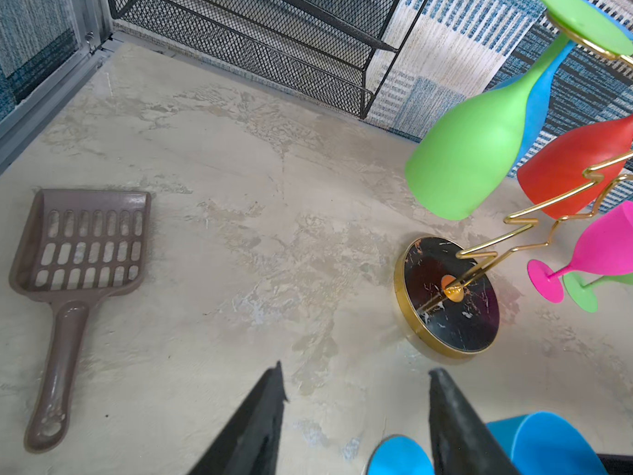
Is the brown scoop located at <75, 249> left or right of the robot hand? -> left
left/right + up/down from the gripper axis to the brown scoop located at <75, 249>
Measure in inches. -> left by 9.8, down by 2.6
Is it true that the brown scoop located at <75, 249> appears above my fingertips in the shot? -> yes
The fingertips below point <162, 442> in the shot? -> no
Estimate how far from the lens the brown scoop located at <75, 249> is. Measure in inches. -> 10.9
